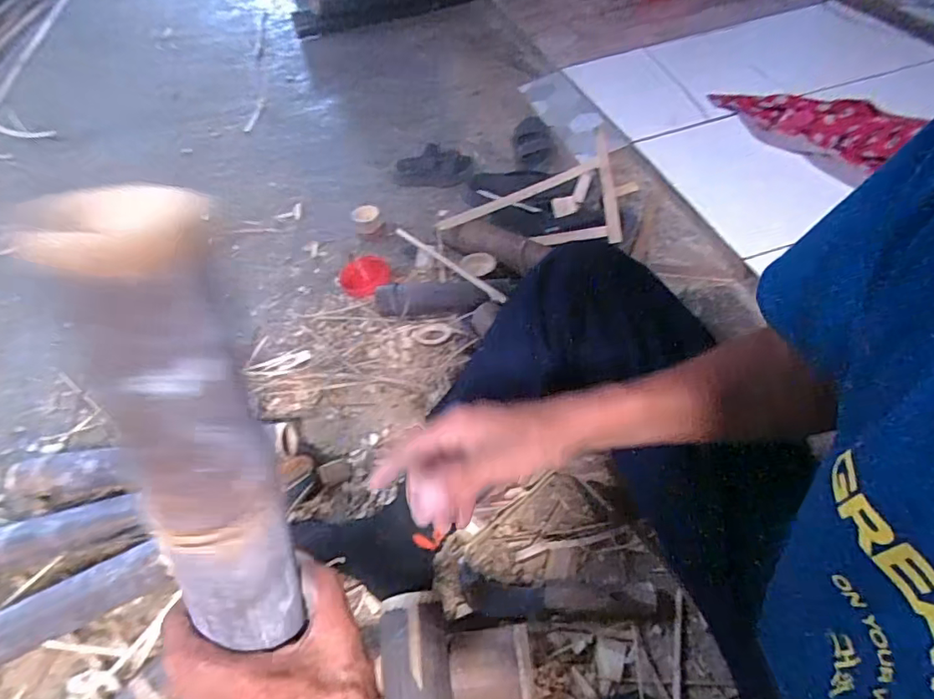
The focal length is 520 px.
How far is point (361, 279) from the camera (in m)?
1.02
